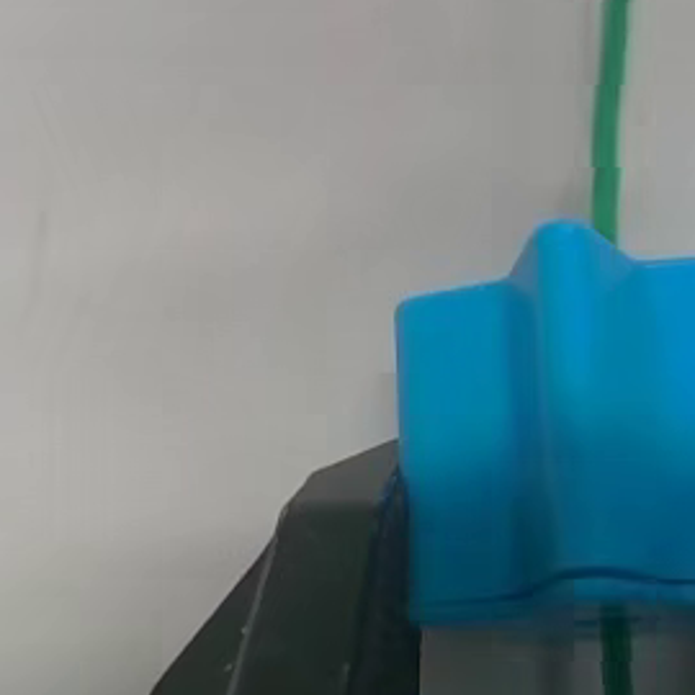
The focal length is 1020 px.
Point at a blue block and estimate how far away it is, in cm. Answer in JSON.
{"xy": [598, 449], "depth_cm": 7.6}
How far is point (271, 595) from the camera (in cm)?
6.8
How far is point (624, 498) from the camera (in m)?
0.07
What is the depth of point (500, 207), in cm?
11.9
